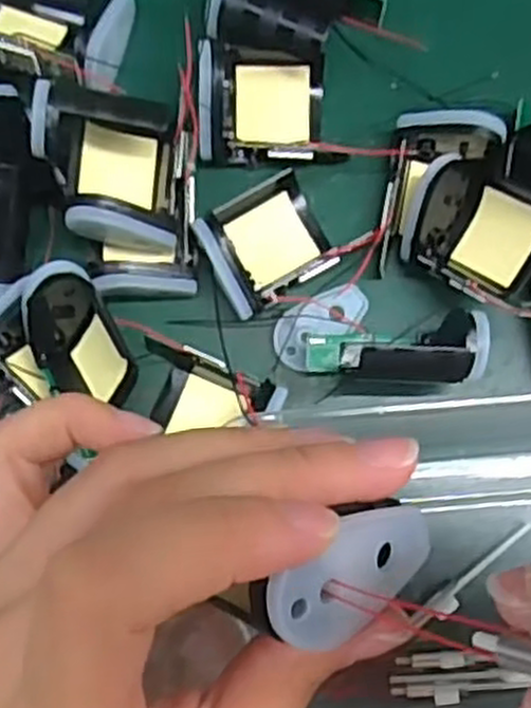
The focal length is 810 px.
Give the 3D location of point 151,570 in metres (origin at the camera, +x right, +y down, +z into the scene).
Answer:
(-0.016, 0.030, 0.108)

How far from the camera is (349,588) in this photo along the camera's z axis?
13.5 cm

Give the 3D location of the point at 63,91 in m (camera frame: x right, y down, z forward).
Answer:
(-0.061, -0.076, 0.268)

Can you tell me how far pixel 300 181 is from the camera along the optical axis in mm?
300

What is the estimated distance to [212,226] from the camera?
27.6 cm

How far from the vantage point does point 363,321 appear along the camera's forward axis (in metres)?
0.284

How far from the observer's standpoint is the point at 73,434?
0.168m

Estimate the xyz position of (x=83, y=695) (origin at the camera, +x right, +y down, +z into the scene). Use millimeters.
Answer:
(-27, 51, 112)

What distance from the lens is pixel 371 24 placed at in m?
0.306

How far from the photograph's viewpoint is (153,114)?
268 millimetres

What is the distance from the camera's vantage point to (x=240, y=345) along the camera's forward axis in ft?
0.942

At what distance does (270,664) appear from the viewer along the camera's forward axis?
5.62 inches
